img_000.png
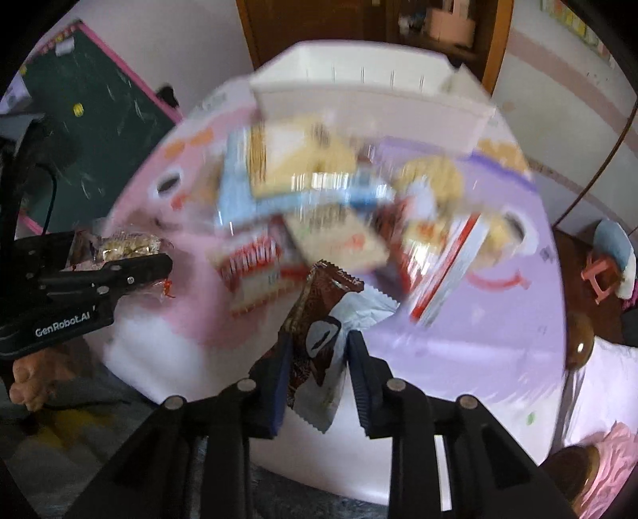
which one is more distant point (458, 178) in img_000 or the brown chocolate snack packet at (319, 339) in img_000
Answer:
Point (458, 178) in img_000.
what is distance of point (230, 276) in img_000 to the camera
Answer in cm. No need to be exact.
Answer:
~21 cm.
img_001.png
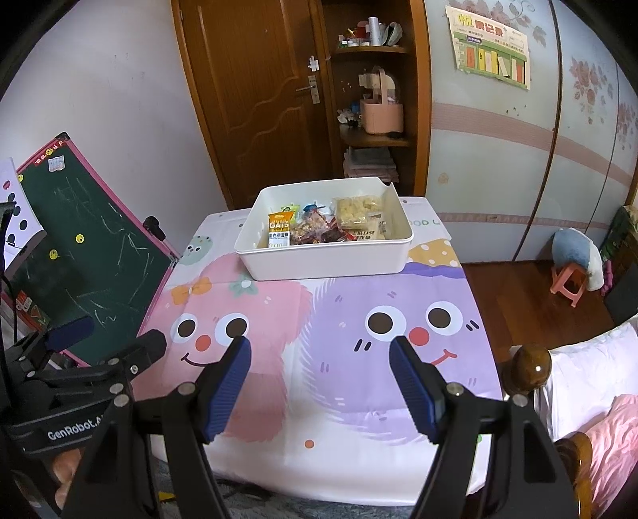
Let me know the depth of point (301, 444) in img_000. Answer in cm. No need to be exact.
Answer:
~16 cm.
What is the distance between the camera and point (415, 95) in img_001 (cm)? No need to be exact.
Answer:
~68 cm.
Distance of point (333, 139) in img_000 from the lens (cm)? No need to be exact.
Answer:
~20 cm.
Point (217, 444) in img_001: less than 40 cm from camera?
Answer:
Yep.
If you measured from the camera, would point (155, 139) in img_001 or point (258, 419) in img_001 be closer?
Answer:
Point (258, 419) in img_001.
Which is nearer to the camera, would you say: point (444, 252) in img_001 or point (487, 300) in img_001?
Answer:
Point (444, 252) in img_001.
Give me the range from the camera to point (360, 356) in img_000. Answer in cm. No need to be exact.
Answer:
~9 cm.
